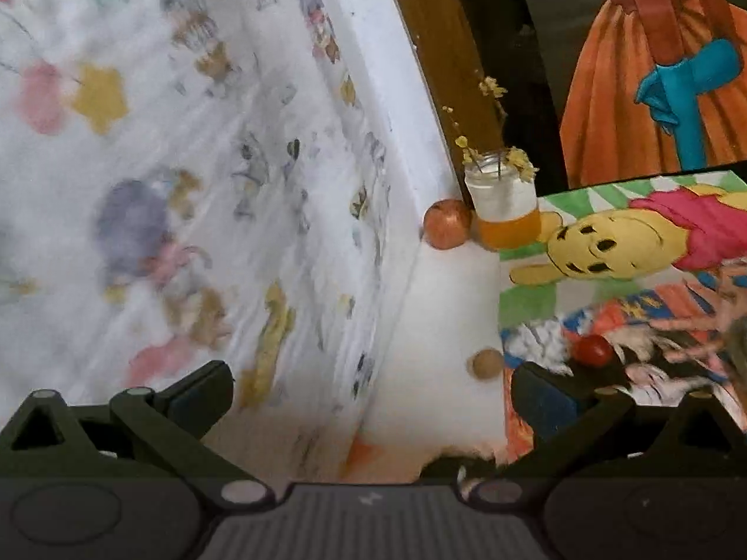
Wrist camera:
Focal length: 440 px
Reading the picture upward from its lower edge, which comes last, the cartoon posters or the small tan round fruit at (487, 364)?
the cartoon posters
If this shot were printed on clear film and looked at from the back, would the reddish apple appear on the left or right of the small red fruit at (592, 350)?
right
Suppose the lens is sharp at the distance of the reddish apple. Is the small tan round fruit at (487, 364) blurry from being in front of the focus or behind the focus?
in front of the focus
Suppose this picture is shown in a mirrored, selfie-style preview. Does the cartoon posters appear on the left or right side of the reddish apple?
left
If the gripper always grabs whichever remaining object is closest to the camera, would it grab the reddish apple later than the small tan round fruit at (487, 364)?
yes
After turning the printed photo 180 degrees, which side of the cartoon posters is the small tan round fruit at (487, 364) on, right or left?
right
